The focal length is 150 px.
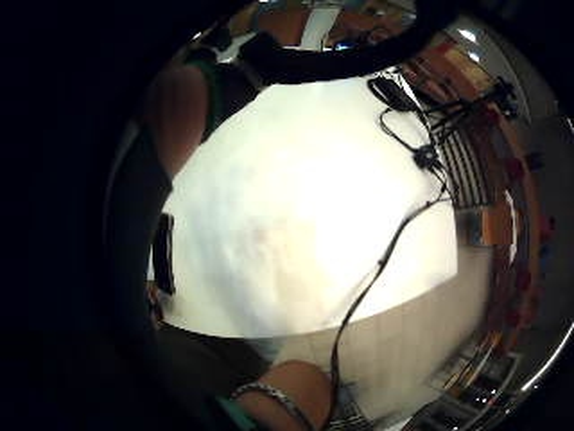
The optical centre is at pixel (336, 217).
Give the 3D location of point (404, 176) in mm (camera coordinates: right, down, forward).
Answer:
(148, -88, 292)

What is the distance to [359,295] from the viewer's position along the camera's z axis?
0.234m

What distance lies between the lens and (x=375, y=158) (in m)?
0.279

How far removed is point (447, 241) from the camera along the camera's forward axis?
0.315 m

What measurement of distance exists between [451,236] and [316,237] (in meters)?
0.359

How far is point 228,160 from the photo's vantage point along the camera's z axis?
21.1 centimetres

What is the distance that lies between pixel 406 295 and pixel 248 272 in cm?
31.0

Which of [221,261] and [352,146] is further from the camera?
[352,146]

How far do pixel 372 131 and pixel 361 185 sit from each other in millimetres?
142

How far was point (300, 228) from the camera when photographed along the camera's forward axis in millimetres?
227

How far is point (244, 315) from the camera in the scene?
18.3 cm

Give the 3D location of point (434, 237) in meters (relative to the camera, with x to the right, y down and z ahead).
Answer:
(0.240, 0.050, 0.304)

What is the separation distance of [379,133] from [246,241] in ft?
1.132

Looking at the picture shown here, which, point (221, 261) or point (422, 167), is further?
point (422, 167)

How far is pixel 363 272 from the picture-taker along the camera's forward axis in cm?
24.3

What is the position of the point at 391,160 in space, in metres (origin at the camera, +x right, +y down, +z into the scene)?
(0.120, -0.122, 0.289)

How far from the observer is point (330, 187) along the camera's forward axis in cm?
24.7

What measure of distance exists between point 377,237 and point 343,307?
0.140 metres

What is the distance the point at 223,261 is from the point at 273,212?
0.123 meters

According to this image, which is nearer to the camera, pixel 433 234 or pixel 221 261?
pixel 221 261

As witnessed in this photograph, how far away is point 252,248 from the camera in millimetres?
204
